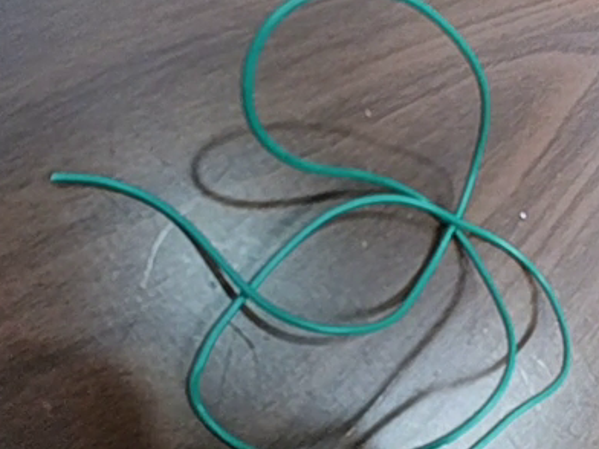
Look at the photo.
> Compute the depth of pixel (72, 269) in camera coordinates. Use centimetres.
about 9.8 cm
> Measure the straight-line distance from pixel (72, 269) to pixel (101, 271). Use centimetres.
about 0.6 cm
> I want the one farther from the camera, pixel (433, 130) or pixel (280, 272).
pixel (433, 130)
